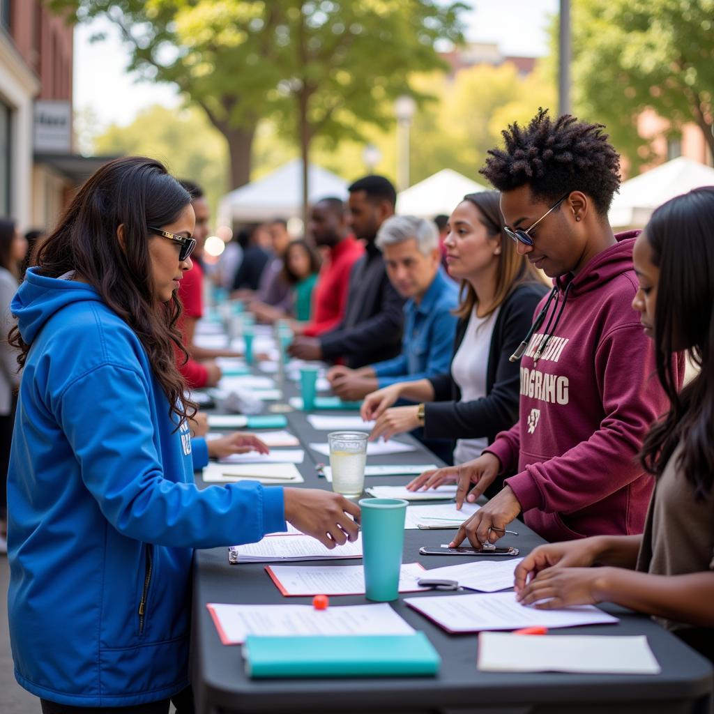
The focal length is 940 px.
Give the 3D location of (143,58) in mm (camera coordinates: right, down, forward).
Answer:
(-4593, -6428, 20281)

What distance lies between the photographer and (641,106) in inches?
853

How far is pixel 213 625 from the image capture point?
181 centimetres

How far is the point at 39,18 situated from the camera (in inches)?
837

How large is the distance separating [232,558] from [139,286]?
68 cm

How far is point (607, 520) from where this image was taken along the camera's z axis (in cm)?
250

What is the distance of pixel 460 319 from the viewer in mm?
3996

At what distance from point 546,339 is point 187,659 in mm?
1342

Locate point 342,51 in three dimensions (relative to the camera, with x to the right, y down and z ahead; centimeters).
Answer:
(-23, -491, 1512)

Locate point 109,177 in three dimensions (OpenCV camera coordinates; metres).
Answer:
(-0.56, -0.41, 2.13)

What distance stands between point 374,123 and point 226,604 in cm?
1565

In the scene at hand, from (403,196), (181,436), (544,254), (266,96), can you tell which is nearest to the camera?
(181,436)

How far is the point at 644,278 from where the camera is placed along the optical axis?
1956 mm

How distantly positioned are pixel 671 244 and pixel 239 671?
1.16 metres

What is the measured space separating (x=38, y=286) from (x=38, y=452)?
14.5 inches

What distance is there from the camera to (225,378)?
6055 millimetres

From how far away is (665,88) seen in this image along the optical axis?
1997 cm

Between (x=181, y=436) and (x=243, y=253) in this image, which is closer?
(x=181, y=436)

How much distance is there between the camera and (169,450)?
219 cm

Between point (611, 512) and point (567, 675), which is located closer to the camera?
point (567, 675)

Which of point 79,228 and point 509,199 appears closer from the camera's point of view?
point 79,228

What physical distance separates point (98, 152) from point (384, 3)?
194ft

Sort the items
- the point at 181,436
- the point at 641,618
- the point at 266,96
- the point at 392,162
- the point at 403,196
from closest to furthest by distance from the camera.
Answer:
the point at 641,618 → the point at 181,436 → the point at 403,196 → the point at 266,96 → the point at 392,162
